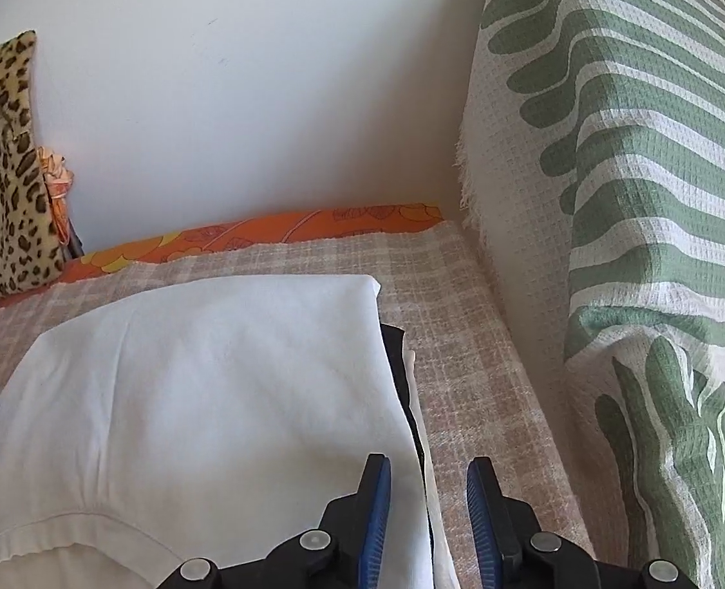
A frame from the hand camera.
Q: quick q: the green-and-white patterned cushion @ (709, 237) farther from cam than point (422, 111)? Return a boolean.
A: false
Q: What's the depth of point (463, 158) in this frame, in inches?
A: 16.1 in
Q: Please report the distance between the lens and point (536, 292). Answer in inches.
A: 12.7 in
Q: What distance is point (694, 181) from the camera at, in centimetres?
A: 22.0 cm
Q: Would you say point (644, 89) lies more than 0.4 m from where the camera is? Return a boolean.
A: false
